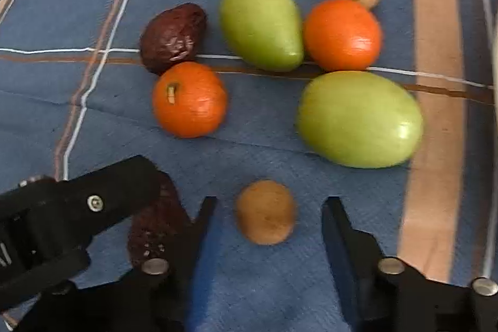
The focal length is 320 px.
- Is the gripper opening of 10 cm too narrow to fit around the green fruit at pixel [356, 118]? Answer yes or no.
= no
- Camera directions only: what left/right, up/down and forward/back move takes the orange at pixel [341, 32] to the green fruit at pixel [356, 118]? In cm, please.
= right: 0.1; down: 3.7; back: 1.6
